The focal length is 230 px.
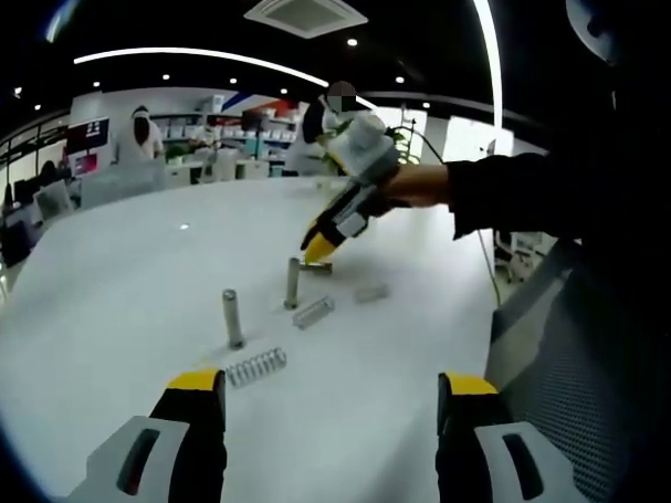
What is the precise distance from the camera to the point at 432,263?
0.43m

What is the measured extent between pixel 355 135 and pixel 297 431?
0.28m

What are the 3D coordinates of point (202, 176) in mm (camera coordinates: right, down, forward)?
(-1593, -925, 2402)

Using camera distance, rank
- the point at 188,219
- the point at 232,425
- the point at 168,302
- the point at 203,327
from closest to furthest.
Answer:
the point at 232,425 → the point at 203,327 → the point at 168,302 → the point at 188,219

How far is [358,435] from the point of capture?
0.12 metres

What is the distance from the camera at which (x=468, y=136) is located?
13.107 feet

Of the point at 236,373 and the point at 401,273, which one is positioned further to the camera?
the point at 401,273

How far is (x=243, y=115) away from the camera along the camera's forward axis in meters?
3.70

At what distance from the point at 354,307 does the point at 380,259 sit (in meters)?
0.16

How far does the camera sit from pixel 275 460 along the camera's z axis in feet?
0.33

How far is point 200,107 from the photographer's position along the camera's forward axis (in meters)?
3.41

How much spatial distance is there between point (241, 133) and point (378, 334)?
4.62 metres

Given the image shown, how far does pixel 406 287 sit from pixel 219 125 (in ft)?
15.95

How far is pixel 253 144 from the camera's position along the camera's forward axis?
392.7 cm

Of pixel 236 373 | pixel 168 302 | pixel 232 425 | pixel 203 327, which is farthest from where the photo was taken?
pixel 168 302

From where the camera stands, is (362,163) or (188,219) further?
(188,219)

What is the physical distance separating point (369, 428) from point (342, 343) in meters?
0.09

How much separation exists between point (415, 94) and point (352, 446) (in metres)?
5.58

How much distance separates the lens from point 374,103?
4952mm

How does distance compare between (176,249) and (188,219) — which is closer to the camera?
(176,249)

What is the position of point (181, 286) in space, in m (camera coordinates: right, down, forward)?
(-0.197, 0.042, 0.252)

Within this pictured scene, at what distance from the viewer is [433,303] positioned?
298 mm

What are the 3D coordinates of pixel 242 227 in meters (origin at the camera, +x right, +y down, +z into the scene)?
(-0.201, -0.054, 0.480)
